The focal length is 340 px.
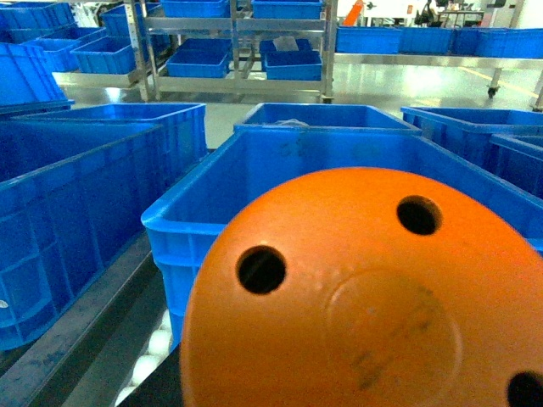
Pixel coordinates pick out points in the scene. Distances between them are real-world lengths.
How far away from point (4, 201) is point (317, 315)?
33.9cm

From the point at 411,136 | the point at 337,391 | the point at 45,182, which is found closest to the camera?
the point at 337,391

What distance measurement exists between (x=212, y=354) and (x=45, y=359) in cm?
32.5

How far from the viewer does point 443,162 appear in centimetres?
46.9

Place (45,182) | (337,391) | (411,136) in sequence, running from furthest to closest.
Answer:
1. (411,136)
2. (45,182)
3. (337,391)

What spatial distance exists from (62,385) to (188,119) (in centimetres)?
72.7

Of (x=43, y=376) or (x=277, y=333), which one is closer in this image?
(x=277, y=333)

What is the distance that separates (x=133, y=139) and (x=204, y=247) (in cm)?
38.2

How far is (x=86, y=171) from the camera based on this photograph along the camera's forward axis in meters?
0.414

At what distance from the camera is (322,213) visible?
0.251 ft

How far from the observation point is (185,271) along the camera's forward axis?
243mm

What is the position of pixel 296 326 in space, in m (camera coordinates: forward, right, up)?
(0.063, 0.004, -0.022)

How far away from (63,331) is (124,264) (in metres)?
0.123

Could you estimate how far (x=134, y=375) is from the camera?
323 millimetres

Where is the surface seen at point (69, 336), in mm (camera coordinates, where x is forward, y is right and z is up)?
(325, -201, -122)

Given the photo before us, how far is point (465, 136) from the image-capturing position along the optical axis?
665mm

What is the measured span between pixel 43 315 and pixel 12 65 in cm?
87.4

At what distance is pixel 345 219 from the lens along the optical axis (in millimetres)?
75

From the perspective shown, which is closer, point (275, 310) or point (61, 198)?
point (275, 310)

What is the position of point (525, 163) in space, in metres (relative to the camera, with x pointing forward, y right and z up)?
(0.541, 0.399, 0.076)

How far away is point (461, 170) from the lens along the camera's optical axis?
0.417 meters

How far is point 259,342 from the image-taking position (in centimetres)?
6.2

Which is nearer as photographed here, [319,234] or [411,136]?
[319,234]
